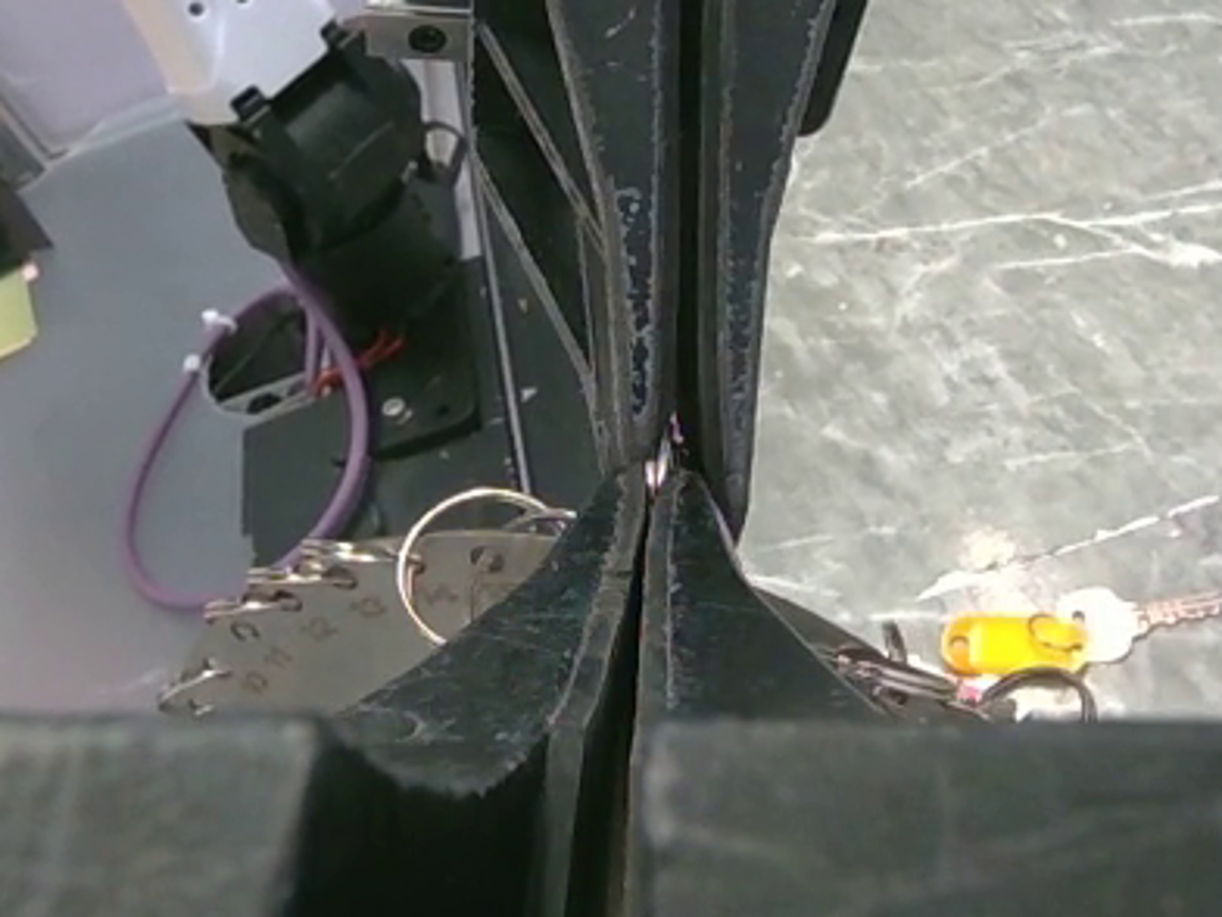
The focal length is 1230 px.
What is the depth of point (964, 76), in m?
0.63
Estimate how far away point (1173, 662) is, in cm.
40.1
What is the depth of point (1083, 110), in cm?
59.1
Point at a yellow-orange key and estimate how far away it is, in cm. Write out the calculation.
Position in the image: (986, 644)
Endpoints: (942, 645), (1083, 645)
Size in the image = 1083 − 942 = 141 px
Physical size ≈ 4.7 cm
Distance = focal length × physical size ÷ size in the image = 1230 × 4.7 ÷ 141 = 41.0 cm
